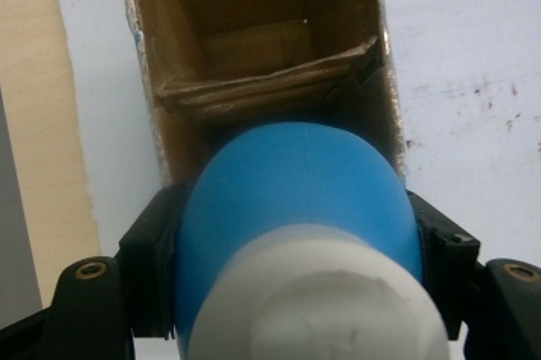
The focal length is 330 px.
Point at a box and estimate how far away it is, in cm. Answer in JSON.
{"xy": [253, 63], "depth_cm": 30.5}
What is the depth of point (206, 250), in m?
0.076
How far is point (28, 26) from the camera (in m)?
0.340
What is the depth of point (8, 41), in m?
0.343
